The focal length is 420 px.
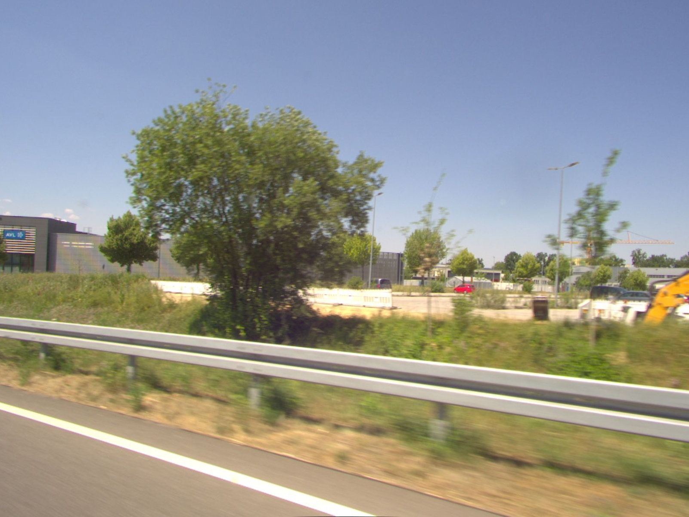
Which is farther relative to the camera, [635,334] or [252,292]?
[252,292]

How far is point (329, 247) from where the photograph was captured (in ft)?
44.7

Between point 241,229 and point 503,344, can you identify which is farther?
point 241,229

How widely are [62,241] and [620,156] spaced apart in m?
91.1

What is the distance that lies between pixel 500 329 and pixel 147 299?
14.9 meters

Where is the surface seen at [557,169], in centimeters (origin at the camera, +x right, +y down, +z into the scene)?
(1608, -641, 3206)

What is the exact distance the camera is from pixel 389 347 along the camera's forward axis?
12062mm

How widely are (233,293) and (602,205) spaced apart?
36.4 ft

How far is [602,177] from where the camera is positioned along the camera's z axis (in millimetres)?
10565

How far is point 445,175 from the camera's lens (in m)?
12.4

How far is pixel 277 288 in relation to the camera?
13330 mm

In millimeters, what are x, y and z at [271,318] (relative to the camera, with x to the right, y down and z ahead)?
(-2391, 1893, 13779)

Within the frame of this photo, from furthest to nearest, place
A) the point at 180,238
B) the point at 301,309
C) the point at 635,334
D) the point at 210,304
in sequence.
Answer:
the point at 210,304
the point at 301,309
the point at 180,238
the point at 635,334

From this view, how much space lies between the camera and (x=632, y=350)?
33.0 feet

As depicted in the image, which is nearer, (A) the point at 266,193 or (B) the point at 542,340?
(B) the point at 542,340

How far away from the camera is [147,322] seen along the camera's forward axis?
17603 millimetres

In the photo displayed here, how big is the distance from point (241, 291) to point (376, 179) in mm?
5907

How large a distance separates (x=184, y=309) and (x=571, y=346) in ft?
45.7

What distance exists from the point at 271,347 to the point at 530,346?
7.76 metres

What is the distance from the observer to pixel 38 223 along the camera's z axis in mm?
78107

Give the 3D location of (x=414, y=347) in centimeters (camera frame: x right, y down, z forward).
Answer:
(190, 234, 1153)

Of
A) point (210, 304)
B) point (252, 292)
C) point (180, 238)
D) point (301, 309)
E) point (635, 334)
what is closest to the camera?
point (635, 334)

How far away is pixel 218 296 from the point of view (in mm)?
14452
